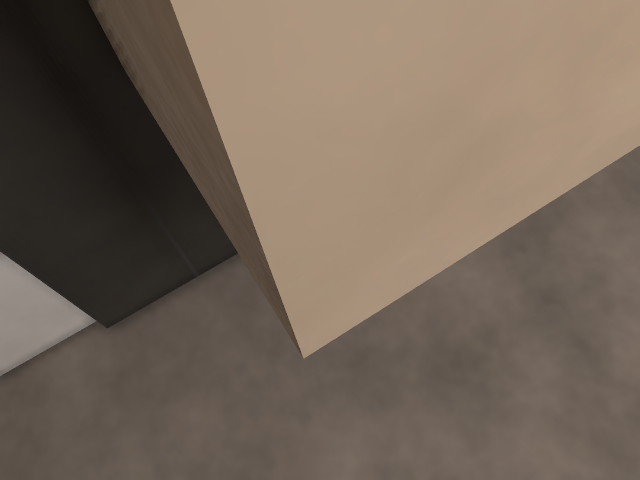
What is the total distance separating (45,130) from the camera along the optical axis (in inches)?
37.15

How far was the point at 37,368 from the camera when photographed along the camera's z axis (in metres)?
1.53

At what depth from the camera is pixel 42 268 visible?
1.22m

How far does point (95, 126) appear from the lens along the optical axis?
39.21 inches

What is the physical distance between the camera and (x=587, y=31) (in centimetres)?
41.6

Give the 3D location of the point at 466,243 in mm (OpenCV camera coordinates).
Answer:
(189, 5, 689)

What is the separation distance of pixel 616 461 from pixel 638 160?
939 millimetres

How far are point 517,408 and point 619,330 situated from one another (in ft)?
1.22

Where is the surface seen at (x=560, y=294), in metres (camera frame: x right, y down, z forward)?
(0.690, 0.156, 1.529)

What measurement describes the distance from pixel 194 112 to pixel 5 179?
2.689ft

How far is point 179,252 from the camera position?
58.06 inches

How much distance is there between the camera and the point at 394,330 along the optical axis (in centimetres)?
151.4

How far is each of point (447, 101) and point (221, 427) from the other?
1.26 metres

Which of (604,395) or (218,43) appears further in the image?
(604,395)

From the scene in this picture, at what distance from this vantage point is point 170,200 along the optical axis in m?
1.28

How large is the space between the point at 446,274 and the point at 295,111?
1.35 metres

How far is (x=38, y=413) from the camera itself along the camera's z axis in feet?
4.84

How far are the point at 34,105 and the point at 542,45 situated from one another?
82.0cm

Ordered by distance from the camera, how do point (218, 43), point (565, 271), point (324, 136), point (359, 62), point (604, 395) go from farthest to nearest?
1. point (565, 271)
2. point (604, 395)
3. point (324, 136)
4. point (359, 62)
5. point (218, 43)

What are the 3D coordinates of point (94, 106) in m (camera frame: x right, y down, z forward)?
(-0.407, -0.241, 0.961)

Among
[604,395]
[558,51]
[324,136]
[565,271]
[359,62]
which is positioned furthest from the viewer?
[565,271]

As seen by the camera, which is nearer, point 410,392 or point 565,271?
point 410,392

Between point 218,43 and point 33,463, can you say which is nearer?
point 218,43
